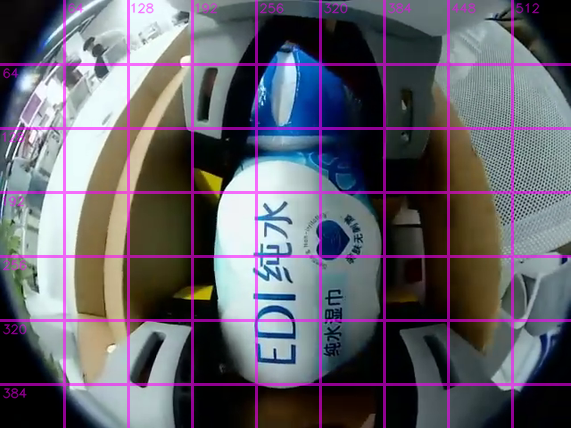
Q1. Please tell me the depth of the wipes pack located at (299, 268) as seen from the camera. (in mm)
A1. approx. 73 mm

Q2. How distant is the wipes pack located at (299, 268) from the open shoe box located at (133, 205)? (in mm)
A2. approx. 73 mm

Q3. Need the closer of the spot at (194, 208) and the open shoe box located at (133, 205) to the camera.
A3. the open shoe box located at (133, 205)

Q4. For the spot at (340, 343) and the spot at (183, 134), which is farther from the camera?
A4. the spot at (183, 134)

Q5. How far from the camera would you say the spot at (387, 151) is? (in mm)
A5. approx. 72 mm

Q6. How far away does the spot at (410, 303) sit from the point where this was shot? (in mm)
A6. approx. 71 mm

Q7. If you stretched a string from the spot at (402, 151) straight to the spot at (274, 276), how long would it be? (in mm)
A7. approx. 76 mm

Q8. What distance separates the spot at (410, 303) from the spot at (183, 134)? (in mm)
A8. approx. 148 mm

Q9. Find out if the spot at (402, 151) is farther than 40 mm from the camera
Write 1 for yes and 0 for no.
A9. 1

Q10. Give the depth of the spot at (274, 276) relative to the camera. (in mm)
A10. approx. 72 mm

